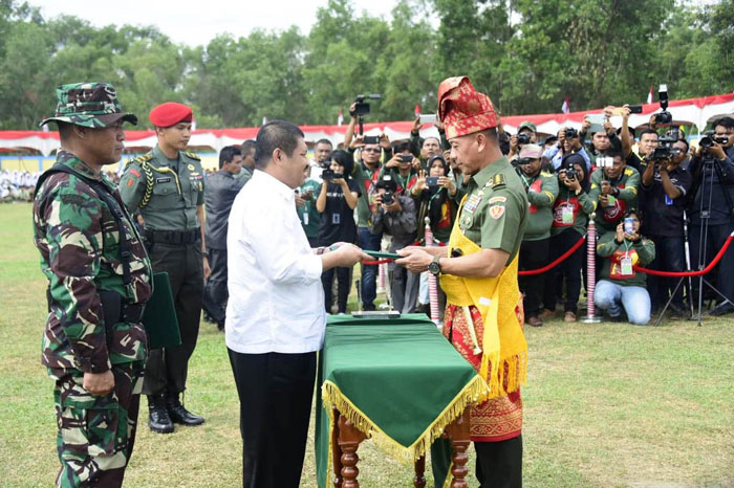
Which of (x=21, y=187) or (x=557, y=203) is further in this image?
(x=21, y=187)

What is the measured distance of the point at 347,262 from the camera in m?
3.26

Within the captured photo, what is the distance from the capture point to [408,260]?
3375 mm

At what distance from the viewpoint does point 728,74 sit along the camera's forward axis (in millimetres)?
20000

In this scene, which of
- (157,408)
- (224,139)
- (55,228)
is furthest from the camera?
(224,139)

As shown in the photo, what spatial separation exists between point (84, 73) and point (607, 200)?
68.0m

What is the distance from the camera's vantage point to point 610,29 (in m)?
28.8

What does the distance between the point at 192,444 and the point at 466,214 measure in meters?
2.62

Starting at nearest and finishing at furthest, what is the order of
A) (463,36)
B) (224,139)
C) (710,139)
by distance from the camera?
(710,139) < (224,139) < (463,36)

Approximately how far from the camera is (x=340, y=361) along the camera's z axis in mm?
2922

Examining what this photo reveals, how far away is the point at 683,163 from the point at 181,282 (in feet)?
20.6

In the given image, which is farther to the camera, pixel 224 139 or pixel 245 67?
pixel 245 67

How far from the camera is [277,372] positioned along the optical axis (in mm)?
3229

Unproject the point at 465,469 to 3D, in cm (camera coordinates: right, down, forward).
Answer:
(41, 95, 296)

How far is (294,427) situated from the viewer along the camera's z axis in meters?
3.34

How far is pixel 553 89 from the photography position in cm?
2980

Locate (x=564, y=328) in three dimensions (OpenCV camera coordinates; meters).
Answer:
(2.22, 0.95, 7.91)

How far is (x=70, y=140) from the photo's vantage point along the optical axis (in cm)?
300

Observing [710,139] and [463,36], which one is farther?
[463,36]

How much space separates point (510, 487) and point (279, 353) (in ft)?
3.96

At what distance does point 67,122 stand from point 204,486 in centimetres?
225

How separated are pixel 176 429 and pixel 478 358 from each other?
107 inches

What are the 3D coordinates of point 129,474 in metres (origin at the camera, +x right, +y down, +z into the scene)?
(-1.43, 1.39, 4.24)
